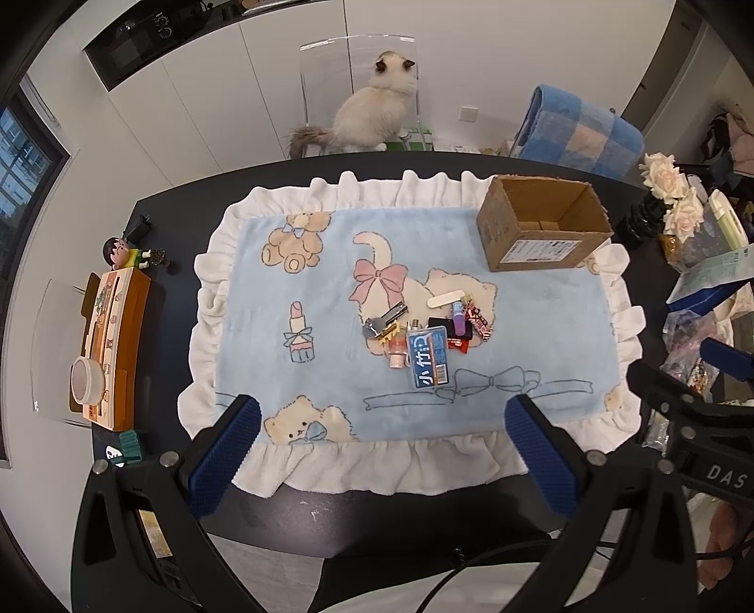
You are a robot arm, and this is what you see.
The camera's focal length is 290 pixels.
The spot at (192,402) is 1.0 inches above the work surface.
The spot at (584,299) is 0.0 inches above the work surface.
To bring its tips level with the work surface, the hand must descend 11.6 inches.
